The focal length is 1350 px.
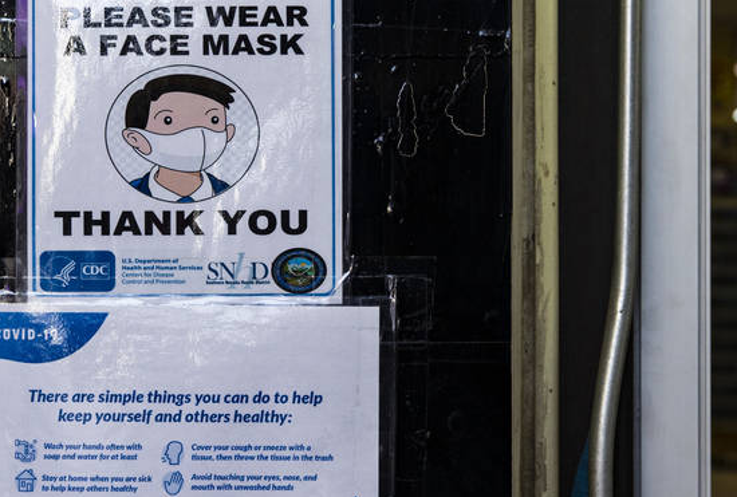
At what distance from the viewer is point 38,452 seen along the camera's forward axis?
49.9 inches

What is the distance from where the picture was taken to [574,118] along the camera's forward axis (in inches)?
51.8

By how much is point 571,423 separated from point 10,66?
0.64m

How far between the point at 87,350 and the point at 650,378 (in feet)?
1.77

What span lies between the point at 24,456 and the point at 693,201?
26.8 inches

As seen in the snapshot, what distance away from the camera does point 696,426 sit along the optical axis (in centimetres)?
132

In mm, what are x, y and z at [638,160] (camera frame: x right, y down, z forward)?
(259, -85, 1282)

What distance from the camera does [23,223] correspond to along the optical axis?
127 centimetres

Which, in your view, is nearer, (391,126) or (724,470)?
(391,126)

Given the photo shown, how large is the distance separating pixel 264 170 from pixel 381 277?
15 centimetres

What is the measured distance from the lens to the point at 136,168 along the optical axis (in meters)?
1.26

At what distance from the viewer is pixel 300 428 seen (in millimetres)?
1258

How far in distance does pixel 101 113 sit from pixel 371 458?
0.41 metres

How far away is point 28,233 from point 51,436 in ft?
0.62

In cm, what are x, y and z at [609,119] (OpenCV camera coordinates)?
(24, -13, 131)

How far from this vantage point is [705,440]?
4.36ft

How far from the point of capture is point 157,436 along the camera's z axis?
1.26 metres

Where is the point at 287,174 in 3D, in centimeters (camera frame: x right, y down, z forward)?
(-8, -7, 125)

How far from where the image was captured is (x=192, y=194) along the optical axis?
1256 mm

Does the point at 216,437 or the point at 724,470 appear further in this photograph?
the point at 724,470

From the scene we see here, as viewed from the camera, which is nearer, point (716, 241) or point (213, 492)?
point (213, 492)
